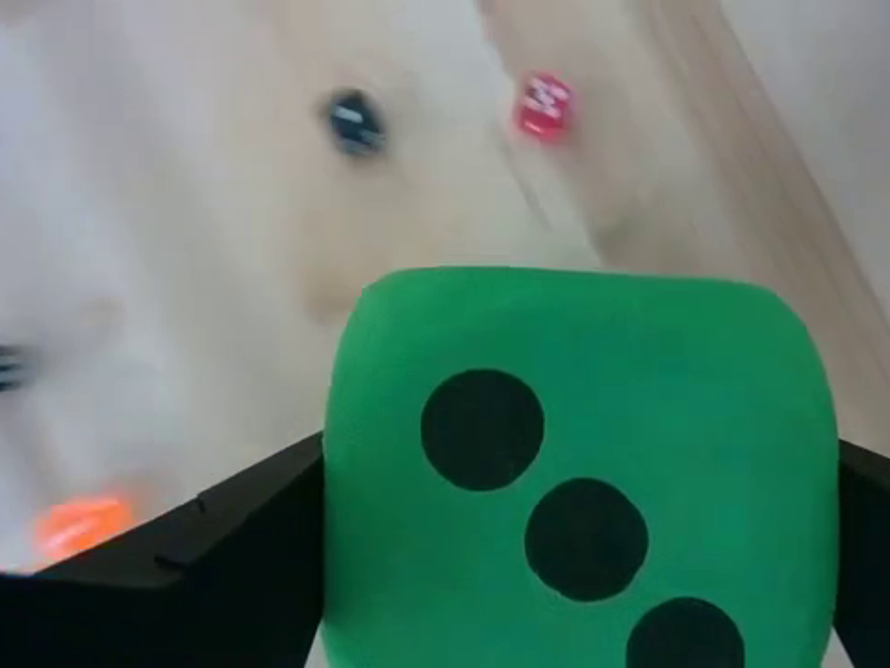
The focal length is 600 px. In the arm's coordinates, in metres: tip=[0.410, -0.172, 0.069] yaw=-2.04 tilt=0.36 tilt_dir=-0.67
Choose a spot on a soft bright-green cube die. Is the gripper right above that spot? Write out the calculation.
Soft bright-green cube die: at (579, 501)
Where the gripper would land: (570, 444)
Offset right in the picture ≈ -0.003 m
Offset up in the picture ≈ -0.003 m
Picture right, in the arm's axes = (cos(yaw), sin(yaw)) = (cos(-2.04), sin(-2.04)) = (-0.452, -0.892)
Picture up, in the arm's axes = (-sin(yaw), cos(yaw)) = (0.892, -0.452)
Move = offset right × picture right + offset up × picture up = -0.003 × (-0.452, -0.892) + (-0.003) × (0.892, -0.452) = (-0.001, 0.004) m
Goal = tip + move = (0.410, -0.172) + (-0.001, 0.004) = (0.409, -0.168) m
Distance to move = √((-0.001)² + 0.004²) = 0.004 m
Lined up (within 0.02 m)? 0.004 < 0.02, so yes
